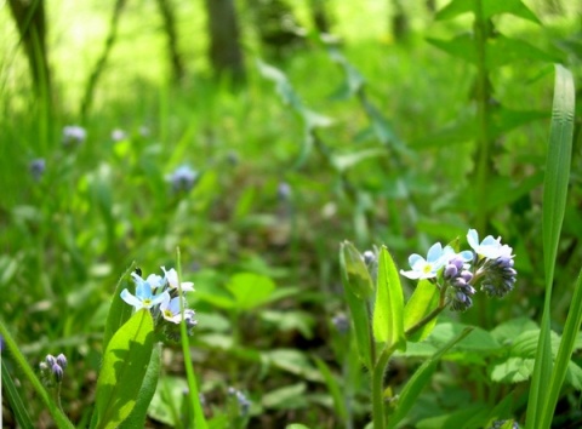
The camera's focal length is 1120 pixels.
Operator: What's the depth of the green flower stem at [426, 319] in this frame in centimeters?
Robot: 19.2 centimetres
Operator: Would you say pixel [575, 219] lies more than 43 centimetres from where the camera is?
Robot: no
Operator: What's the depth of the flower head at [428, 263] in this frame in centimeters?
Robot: 18.9 centimetres
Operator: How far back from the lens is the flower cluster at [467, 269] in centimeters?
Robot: 18.9 centimetres
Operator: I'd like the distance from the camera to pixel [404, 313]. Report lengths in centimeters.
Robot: 19.4 centimetres
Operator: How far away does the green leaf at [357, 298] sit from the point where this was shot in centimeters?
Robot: 20.5 centimetres
